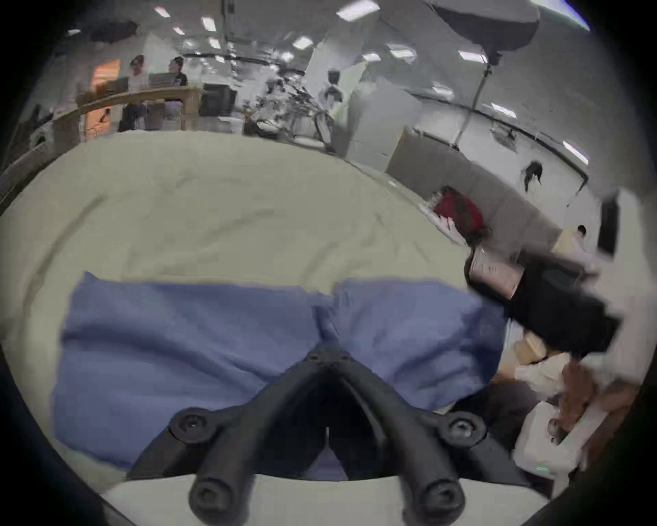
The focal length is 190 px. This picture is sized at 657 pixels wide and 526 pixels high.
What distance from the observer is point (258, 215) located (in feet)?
0.938

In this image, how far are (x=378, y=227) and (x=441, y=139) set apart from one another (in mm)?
4417

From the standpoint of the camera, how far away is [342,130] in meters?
3.036

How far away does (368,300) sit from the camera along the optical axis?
0.192 m

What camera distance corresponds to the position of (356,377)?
0.077 meters

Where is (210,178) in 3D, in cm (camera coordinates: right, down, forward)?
(-24.2, -17.3, 32.8)

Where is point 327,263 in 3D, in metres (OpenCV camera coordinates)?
(-0.002, 0.000, 0.261)

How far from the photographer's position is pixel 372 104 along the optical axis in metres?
2.381

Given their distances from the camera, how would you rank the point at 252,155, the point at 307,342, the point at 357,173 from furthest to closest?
the point at 357,173, the point at 252,155, the point at 307,342

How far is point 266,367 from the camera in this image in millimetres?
116

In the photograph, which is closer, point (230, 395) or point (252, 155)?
point (230, 395)

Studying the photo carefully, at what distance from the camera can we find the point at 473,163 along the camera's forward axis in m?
0.737

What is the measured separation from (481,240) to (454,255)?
39.8cm

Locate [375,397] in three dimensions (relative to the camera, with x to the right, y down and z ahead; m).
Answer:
(0.018, 0.054, 0.065)

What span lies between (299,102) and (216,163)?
10.358 ft

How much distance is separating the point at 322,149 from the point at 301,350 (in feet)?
10.099

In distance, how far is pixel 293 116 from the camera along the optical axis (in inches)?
121.33

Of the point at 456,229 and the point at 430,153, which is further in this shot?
the point at 430,153

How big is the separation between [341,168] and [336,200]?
0.435m

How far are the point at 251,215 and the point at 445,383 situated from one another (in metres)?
0.326

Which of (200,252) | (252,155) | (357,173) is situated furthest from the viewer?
(357,173)

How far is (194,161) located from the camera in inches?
14.80
